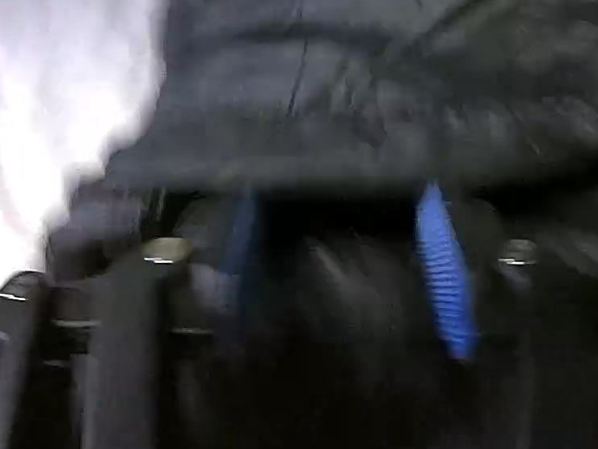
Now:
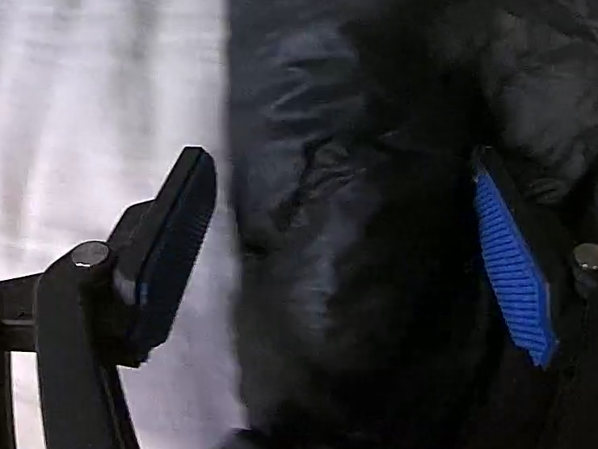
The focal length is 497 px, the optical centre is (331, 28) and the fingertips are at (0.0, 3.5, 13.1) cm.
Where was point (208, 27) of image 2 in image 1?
[164, 72]
